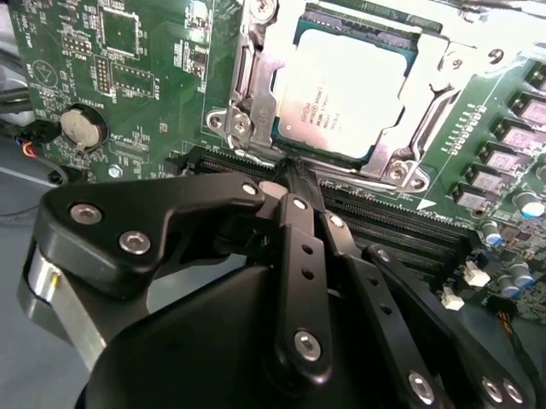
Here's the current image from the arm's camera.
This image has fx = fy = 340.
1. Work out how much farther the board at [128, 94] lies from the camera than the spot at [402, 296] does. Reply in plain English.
The range offset of the board at [128, 94] beyond the spot at [402, 296] is 47 millimeters.
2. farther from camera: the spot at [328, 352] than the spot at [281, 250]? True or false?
false
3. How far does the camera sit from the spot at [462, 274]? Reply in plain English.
Along the camera's viewing axis, the spot at [462, 274] is 160 millimeters out.
